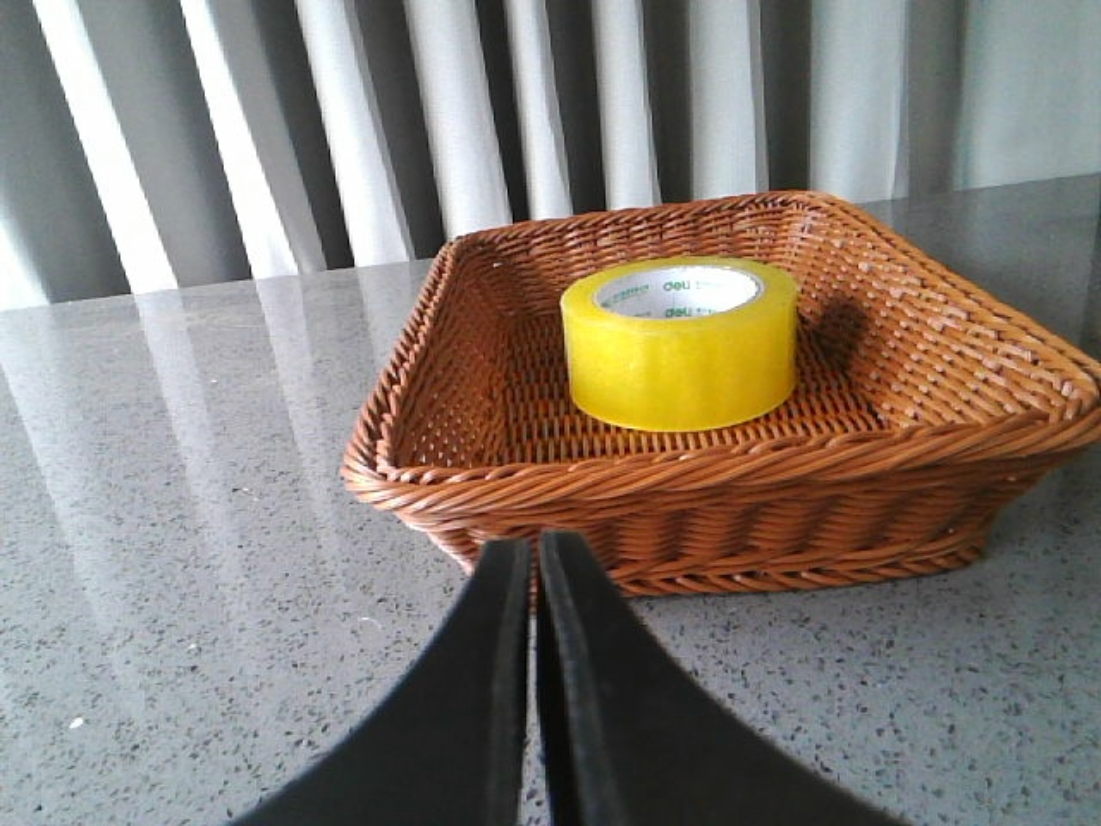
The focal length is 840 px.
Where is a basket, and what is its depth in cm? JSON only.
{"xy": [934, 403], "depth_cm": 34.0}
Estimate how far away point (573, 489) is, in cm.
24.9
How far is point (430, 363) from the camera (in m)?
0.368
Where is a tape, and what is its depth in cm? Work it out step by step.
Location: (678, 343)
Endpoints: (565, 344), (793, 344)
Span in pixels = 793 - 565 = 228 px
Physical span ≈ 10.8 cm
Distance from the camera = focal length * physical span / span in pixels = 840 * 10.8 / 228 = 39.8 cm
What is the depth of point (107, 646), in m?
0.313
